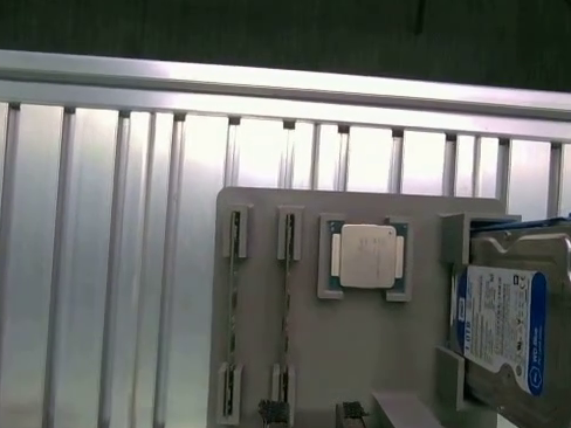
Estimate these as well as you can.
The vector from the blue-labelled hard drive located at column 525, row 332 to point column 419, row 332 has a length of 10.5 cm.
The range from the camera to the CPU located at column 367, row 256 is 31.1 cm.
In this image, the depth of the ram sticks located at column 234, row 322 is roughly 31.6 cm.
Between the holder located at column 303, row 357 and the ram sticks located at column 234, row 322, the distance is 5.4 cm.
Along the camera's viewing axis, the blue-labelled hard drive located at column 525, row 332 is 22.2 cm out.
